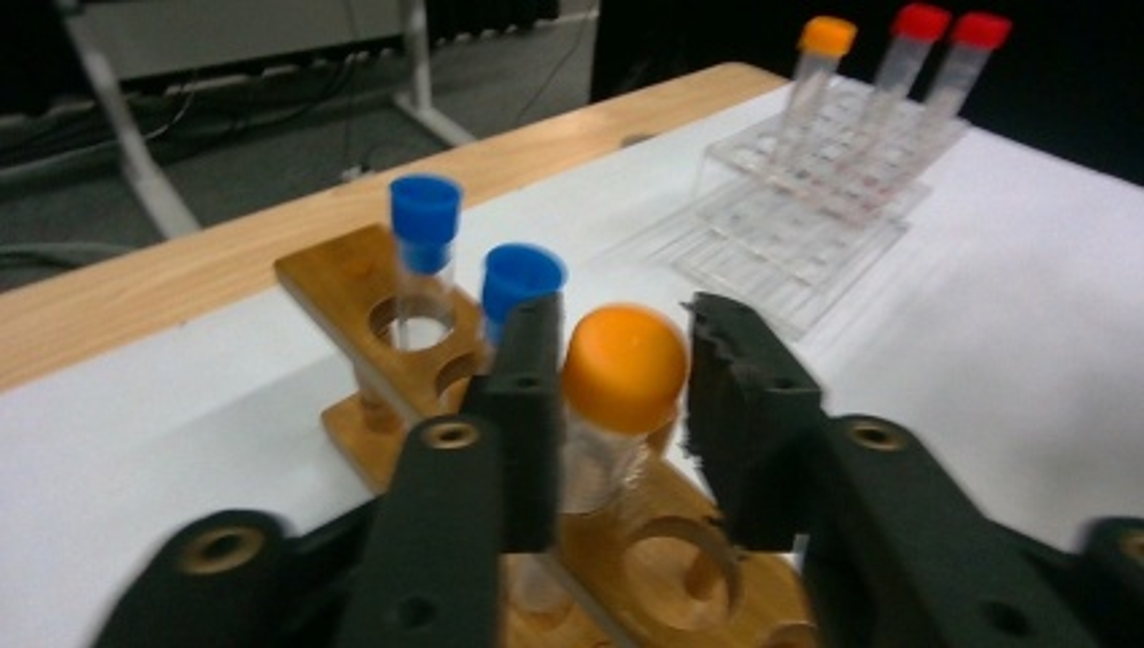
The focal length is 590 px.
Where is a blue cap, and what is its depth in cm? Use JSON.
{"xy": [422, 195], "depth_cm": 13.4}
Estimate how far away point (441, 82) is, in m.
2.036
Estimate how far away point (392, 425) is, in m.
0.211
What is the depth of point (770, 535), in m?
0.078
